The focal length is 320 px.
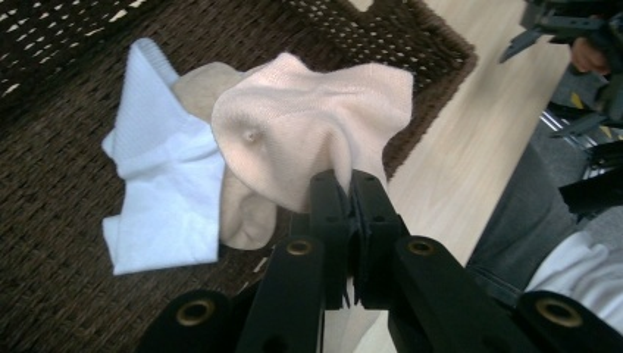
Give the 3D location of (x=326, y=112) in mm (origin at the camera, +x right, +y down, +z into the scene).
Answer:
(6, -23, 116)

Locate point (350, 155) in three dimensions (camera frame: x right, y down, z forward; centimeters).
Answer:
(1.4, -0.8, 11.4)

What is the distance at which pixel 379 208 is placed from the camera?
86mm

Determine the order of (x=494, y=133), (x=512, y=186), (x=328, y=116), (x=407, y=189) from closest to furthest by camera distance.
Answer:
(x=328, y=116) → (x=407, y=189) → (x=494, y=133) → (x=512, y=186)

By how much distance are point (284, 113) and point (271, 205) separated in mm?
184

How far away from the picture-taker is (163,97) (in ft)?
0.857

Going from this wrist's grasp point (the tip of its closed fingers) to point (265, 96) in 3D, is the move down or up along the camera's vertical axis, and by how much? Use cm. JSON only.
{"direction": "up", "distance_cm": 3.7}

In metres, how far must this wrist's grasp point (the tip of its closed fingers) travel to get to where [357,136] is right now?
0.028

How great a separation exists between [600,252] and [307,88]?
527 millimetres

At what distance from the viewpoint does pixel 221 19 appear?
1.024 ft

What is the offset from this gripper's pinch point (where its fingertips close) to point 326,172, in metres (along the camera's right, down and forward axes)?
(-0.004, -0.009, 0.002)

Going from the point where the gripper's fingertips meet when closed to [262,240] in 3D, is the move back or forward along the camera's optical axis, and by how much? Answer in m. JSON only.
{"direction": "forward", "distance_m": 0.169}

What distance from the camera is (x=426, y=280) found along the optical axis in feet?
0.200

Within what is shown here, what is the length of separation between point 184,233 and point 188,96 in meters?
0.113

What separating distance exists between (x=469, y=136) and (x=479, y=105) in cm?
4.5

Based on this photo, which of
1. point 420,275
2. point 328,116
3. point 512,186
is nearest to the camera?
point 420,275

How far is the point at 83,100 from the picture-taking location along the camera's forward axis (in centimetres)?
27.1

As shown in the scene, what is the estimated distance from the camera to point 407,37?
0.869 feet

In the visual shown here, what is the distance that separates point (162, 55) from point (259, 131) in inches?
8.49

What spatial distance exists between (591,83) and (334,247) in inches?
67.14

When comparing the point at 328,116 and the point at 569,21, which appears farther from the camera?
the point at 569,21

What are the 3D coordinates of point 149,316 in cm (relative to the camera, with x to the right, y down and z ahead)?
(-13.3, 11.5, 26.0)

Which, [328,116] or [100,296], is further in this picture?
[100,296]

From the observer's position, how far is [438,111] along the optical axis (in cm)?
23.1

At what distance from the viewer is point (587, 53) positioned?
0.313 meters

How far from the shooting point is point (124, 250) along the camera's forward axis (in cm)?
25.1

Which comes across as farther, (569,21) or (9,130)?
(569,21)
